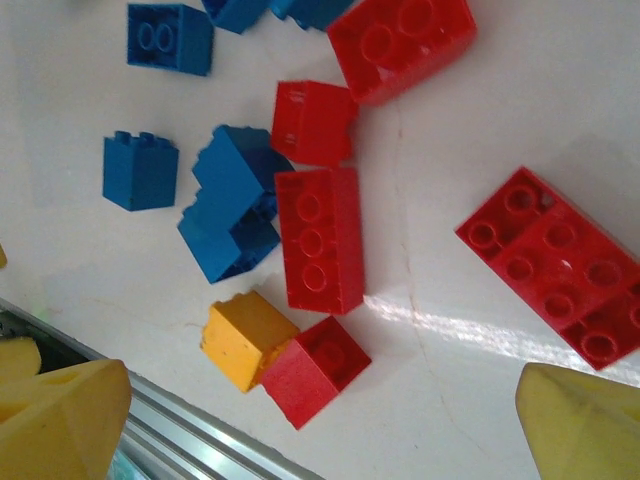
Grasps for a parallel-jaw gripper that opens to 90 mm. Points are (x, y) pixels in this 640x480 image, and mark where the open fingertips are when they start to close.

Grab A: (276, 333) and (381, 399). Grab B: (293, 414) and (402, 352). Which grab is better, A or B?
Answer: B

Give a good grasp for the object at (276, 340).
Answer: [[314, 431], [323, 281]]

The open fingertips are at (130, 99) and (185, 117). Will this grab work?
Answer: No

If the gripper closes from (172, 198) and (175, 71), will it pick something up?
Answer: No

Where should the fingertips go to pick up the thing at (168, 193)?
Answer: [[131, 123], [161, 227]]

